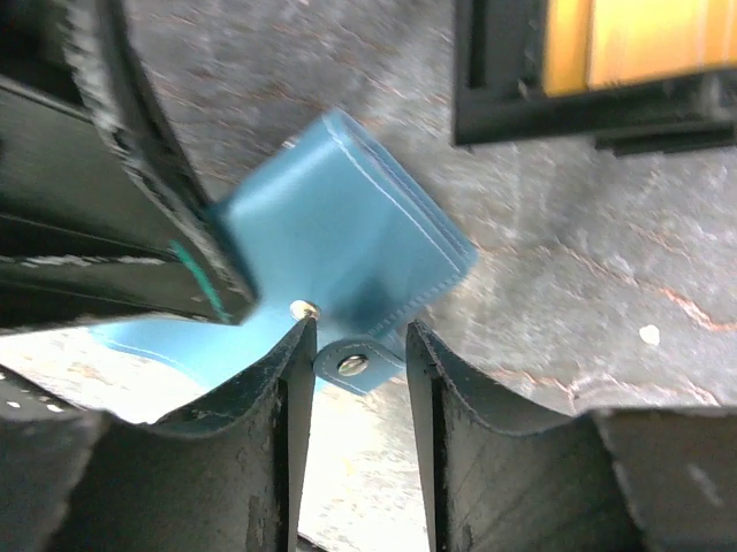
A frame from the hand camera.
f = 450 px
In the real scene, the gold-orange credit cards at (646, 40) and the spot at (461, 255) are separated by 0.084 m, point to point.
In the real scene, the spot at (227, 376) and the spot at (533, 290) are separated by 0.116 m, point to point.
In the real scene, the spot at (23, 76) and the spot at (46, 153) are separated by 0.018 m, point to point.
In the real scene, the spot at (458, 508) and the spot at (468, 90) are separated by 0.103 m, point to point.
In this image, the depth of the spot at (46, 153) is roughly 0.087 m.
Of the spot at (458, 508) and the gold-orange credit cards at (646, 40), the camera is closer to the spot at (458, 508).
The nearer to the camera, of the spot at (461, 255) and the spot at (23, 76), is the spot at (23, 76).
